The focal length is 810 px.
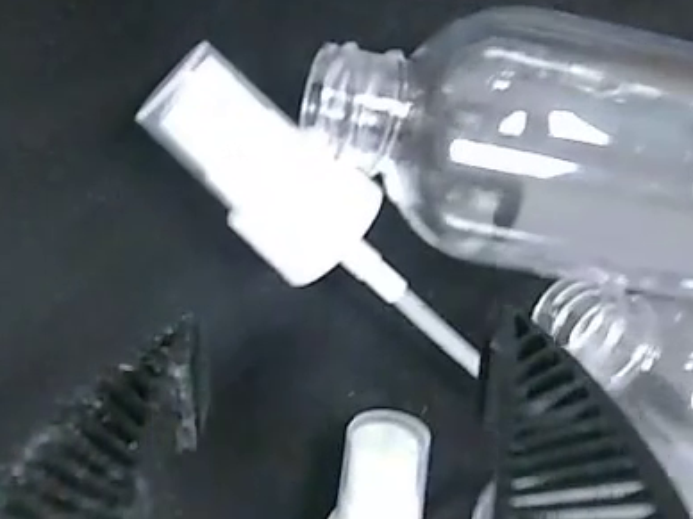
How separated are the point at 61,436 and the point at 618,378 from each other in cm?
10.0

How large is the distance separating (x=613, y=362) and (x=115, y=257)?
0.311ft

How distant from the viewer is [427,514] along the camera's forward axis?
189 millimetres

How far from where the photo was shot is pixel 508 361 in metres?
0.113

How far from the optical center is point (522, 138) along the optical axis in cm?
13.4

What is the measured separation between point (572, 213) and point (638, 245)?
14 millimetres

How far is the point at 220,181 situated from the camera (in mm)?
140

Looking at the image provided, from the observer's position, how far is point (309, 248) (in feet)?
0.475

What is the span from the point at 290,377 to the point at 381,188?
0.149ft

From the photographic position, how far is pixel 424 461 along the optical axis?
0.576ft

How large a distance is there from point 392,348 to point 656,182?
0.061 m

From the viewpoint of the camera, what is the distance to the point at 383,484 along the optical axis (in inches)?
6.77

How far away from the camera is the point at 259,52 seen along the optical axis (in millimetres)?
143

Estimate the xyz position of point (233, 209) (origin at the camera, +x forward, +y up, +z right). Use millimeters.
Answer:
(144, 9, -20)

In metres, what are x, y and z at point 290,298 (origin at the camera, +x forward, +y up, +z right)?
(0.163, -0.008, -0.011)

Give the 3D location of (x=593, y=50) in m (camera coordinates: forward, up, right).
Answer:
(0.139, 0.035, 0.041)

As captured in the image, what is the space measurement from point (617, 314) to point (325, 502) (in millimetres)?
76

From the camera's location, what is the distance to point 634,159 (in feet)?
0.453
